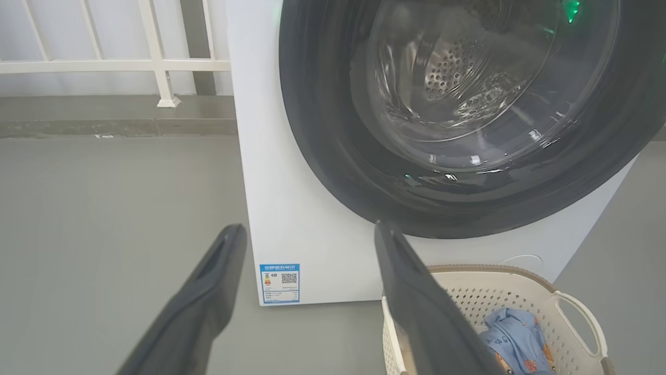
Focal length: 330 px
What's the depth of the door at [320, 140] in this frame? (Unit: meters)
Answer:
Roughly 0.374 m from the viewpoint.
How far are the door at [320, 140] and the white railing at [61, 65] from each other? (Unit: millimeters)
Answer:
I get 1153 mm.
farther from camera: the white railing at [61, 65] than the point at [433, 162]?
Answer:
Yes.
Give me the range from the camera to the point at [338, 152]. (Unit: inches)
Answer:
The camera is 15.3 in from the point at [338, 152].
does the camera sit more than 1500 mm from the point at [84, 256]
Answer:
No.
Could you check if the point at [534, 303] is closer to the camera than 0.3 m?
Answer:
No.
